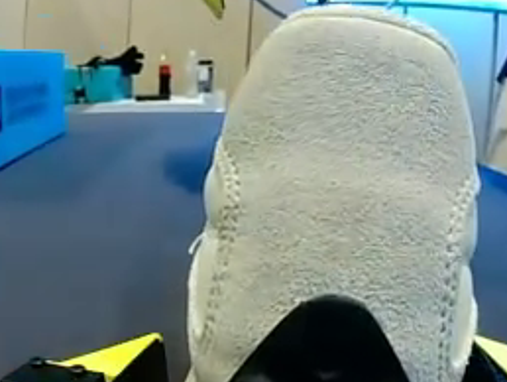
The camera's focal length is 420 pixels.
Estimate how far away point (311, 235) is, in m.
0.060
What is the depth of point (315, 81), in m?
0.066
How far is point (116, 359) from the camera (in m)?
0.082
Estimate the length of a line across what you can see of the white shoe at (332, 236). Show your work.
True span: about 4.4 cm
Endpoints: (207, 223), (471, 252)
Apparent span = sqrt((471 - 207)^2 + (252 - 223)^2) = 266 px
